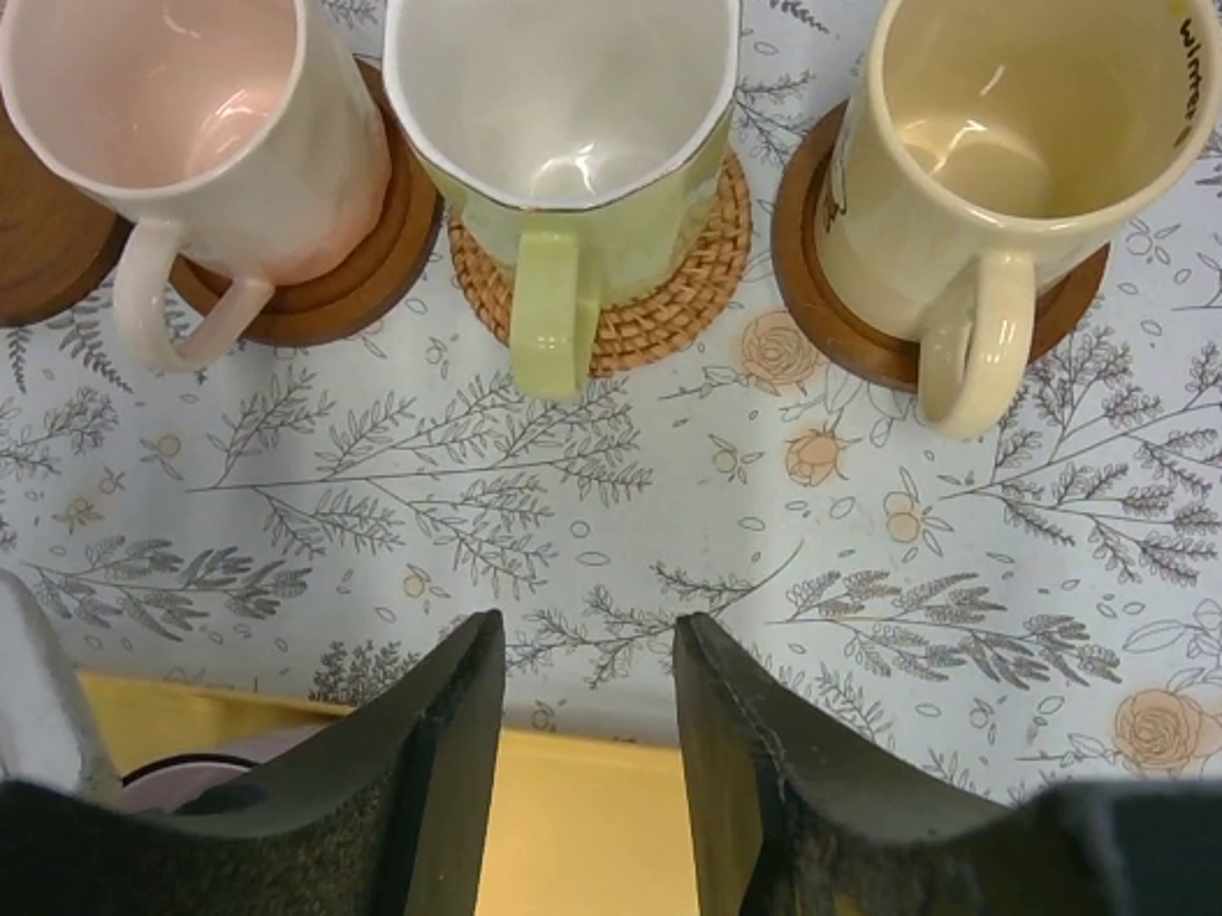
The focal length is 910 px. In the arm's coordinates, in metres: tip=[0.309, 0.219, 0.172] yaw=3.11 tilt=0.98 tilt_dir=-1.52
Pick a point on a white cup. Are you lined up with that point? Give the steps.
White cup: at (184, 84)
Spot straight below the gripper: (647, 625)
Gap right in the picture ≈ -0.153 m
Gap up in the picture ≈ 0.181 m
Picture right, in the arm's axes = (cos(yaw), sin(yaw)) = (cos(3.11), sin(3.11)) = (-1.000, 0.032)
Picture up, in the arm's axes = (-sin(yaw), cos(yaw)) = (-0.032, -1.000)
Move = gap right × picture right + gap up × picture up = -0.153 × (-1.000, 0.032) + 0.181 × (-0.032, -1.000) = (0.147, -0.186) m
New position = tip + move = (0.309, 0.219) + (0.147, -0.186) = (0.456, 0.033) m
Length of the move = √(0.147² + (-0.186)²) = 0.237 m
Lined up (within 0.02 m)? 0.237 ≥ 0.02, so no
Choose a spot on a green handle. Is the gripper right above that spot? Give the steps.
Green handle: at (555, 302)
Spot straight below the gripper: (647, 625)
Gap right in the picture ≈ -0.015 m
Gap up in the picture ≈ 0.077 m
Picture right, in the arm's axes = (cos(yaw), sin(yaw)) = (cos(3.11), sin(3.11)) = (-1.000, 0.032)
Picture up, in the arm's axes = (-sin(yaw), cos(yaw)) = (-0.032, -1.000)
Move = gap right × picture right + gap up × picture up = -0.015 × (-1.000, 0.032) + 0.077 × (-0.032, -1.000) = (0.013, -0.077) m
New position = tip + move = (0.309, 0.219) + (0.013, -0.077) = (0.322, 0.142) m
Length of the move = √(0.013² + (-0.077)²) = 0.078 m
Lined up (within 0.02 m)? 0.078 ≥ 0.02, so no
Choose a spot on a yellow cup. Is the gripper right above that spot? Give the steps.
Yellow cup: at (562, 89)
Spot straight below the gripper: (647, 625)
Gap right in the picture ≈ -0.023 m
Gap up in the picture ≈ 0.167 m
Picture right, in the arm's axes = (cos(yaw), sin(yaw)) = (cos(3.11), sin(3.11)) = (-1.000, 0.032)
Picture up, in the arm's axes = (-sin(yaw), cos(yaw)) = (-0.032, -1.000)
Move = gap right × picture right + gap up × picture up = -0.023 × (-1.000, 0.032) + 0.167 × (-0.032, -1.000) = (0.018, -0.168) m
New position = tip + move = (0.309, 0.219) + (0.018, -0.168) = (0.327, 0.051) m
Length of the move = √(0.018² + (-0.168)²) = 0.169 m
Lined up (within 0.02 m)? 0.169 ≥ 0.02, so no
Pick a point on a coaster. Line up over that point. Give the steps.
Coaster: at (886, 360)
Spot straight below the gripper: (647, 625)
Gap right in the picture ≈ 0.080 m
Gap up in the picture ≈ 0.088 m
Picture right, in the arm's axes = (cos(yaw), sin(yaw)) = (cos(3.11), sin(3.11)) = (-1.000, 0.032)
Picture up, in the arm's axes = (-sin(yaw), cos(yaw)) = (-0.032, -1.000)
Move = gap right × picture right + gap up × picture up = 0.080 × (-1.000, 0.032) + 0.088 × (-0.032, -1.000) = (-0.083, -0.085) m
New position = tip + move = (0.309, 0.219) + (-0.083, -0.085) = (0.226, 0.134) m
Length of the move = √((-0.083)² + (-0.085)²) = 0.119 m
Lined up before moving (within 0.02 m)? 0.119 ≥ 0.02, so no
